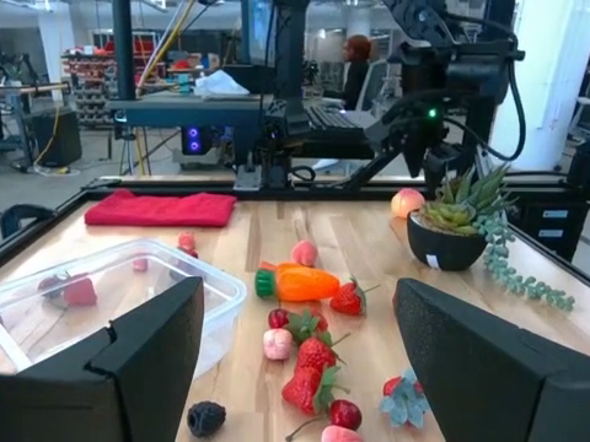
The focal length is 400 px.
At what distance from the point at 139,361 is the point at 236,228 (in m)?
0.575

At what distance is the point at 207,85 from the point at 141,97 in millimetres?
212

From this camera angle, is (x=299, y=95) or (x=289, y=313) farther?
(x=299, y=95)

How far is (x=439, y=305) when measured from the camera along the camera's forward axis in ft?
0.291

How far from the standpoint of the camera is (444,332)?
8.5 cm

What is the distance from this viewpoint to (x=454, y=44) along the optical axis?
20.00 inches

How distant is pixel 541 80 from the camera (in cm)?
284.2

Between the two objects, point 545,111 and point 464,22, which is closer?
point 464,22

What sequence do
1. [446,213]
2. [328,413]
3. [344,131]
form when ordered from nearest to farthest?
[328,413]
[446,213]
[344,131]

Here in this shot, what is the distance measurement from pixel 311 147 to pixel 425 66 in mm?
533

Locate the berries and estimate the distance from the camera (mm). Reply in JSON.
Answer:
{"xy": [306, 356], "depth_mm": 314}

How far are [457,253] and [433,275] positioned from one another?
0.132 feet

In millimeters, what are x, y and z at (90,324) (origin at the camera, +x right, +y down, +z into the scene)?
(-204, 103, 380)

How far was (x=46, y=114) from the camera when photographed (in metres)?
3.819

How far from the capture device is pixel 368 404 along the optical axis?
0.313 metres

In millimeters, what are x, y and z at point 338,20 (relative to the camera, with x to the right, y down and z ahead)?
(386, -1814, 3627)

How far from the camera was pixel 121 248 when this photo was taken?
396 millimetres

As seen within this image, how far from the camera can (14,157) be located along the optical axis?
4.093 m
